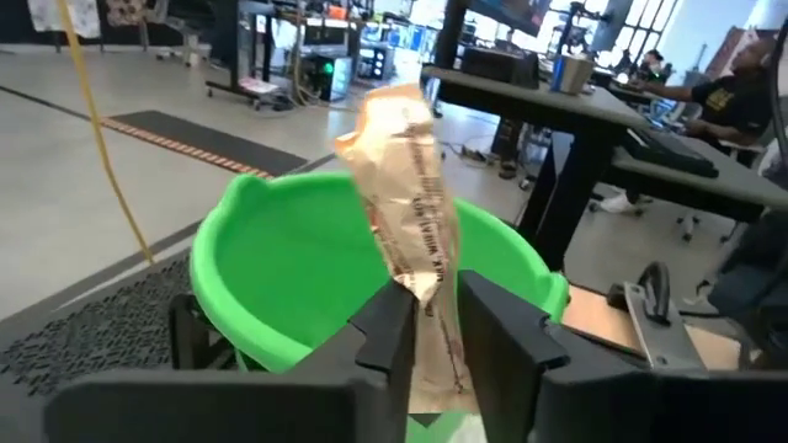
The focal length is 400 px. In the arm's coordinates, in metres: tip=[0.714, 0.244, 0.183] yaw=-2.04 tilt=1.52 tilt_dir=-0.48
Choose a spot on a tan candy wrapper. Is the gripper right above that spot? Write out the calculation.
Tan candy wrapper: at (408, 211)
Where the gripper would land: (434, 295)
Gap right in the picture: about -0.012 m
Gap up in the picture: about -0.005 m (measured in the arm's xy plane; from this camera angle, the point appears above the landing spot)
Picture right, in the arm's axes = (cos(yaw), sin(yaw)) = (cos(-2.04), sin(-2.04)) = (-0.452, -0.892)
Picture up, in the arm's axes = (-sin(yaw), cos(yaw)) = (0.892, -0.452)
Move = gap right * picture right + gap up * picture up = -0.012 * (-0.452, -0.892) + (-0.005) * (0.892, -0.452) = (0.001, 0.013) m
Goal = tip + move = (0.714, 0.244) + (0.001, 0.013) = (0.715, 0.257) m
Distance to move = sqrt(0.001^2 + 0.013^2) = 0.013 m
Lined up (within 0.02 m)? 0.013 < 0.02, so yes
